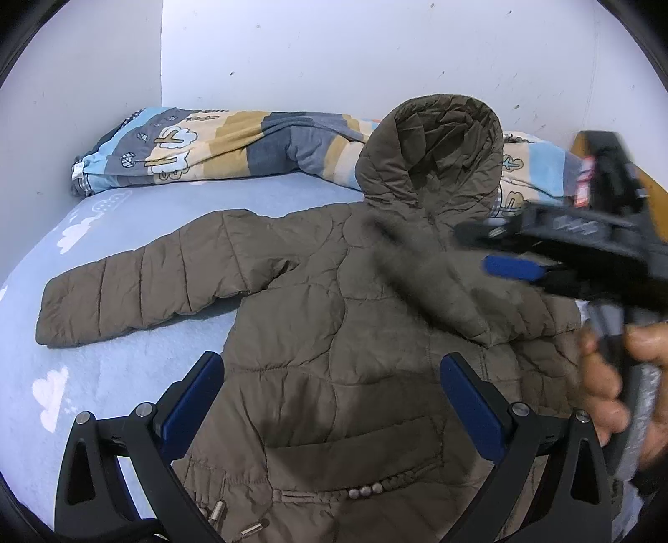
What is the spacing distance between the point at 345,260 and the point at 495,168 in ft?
1.093

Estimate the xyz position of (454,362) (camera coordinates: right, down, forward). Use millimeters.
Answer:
(51, 35, 94)

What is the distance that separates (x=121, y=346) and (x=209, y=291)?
139mm

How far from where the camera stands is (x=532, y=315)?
0.792ft

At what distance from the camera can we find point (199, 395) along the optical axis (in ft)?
0.262

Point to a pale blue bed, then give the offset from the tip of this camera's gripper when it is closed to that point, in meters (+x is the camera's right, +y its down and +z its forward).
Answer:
(125, 368), offset (-0.226, 0.063, 0.070)

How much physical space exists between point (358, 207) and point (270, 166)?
243mm

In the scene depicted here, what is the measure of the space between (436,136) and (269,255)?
13.72 inches

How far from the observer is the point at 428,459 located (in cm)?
15.7

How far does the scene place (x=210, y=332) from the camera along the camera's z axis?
0.252m

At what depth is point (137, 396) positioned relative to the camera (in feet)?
0.601

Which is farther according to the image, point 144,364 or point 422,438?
point 144,364

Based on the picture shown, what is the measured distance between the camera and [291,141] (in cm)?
49.8

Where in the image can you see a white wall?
(376, 54)

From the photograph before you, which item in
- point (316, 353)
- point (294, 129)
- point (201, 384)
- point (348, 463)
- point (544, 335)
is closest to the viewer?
point (201, 384)

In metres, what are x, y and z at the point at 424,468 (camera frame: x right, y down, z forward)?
(0.072, 0.149, 0.152)

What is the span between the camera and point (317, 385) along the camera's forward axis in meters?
0.203

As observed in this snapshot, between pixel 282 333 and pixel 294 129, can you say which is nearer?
pixel 282 333

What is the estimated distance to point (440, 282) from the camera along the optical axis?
26.0 cm
